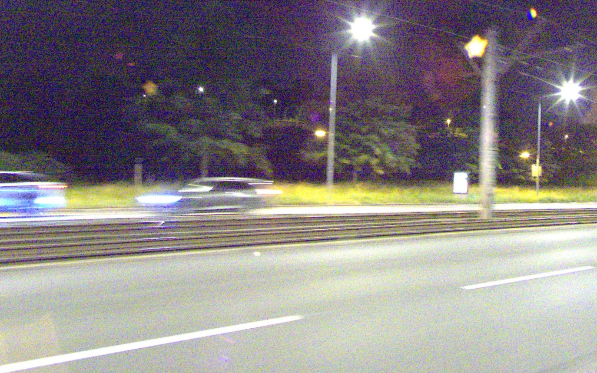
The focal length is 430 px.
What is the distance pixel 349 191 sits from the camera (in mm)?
33511

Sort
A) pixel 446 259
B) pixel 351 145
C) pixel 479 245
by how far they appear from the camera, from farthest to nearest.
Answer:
1. pixel 351 145
2. pixel 479 245
3. pixel 446 259

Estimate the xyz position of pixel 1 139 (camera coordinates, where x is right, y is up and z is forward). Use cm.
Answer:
(-2600, 399, 3724)

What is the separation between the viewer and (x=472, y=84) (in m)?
49.3

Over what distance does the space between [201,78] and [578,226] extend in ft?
91.0

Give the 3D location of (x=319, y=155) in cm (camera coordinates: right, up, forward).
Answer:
(224, 318, 4588)

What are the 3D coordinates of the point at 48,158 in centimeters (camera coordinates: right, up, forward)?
(-2040, 217, 3472)

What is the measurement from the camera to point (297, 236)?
31.0 feet

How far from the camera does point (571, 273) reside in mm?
6653

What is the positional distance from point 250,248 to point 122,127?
39210 millimetres

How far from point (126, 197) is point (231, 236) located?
1580cm

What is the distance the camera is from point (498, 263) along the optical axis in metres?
7.17

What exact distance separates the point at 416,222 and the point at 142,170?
119 ft

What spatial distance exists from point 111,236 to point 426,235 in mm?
6847

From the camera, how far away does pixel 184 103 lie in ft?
101

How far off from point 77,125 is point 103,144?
2.78 m

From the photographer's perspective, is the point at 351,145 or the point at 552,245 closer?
the point at 552,245

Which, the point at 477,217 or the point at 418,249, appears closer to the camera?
the point at 418,249

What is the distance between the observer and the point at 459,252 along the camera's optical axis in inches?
312

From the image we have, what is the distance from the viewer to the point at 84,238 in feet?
28.1

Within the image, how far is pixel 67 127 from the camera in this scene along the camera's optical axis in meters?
39.4

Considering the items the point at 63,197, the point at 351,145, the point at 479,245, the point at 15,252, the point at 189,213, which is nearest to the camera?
the point at 15,252

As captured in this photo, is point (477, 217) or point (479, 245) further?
point (477, 217)
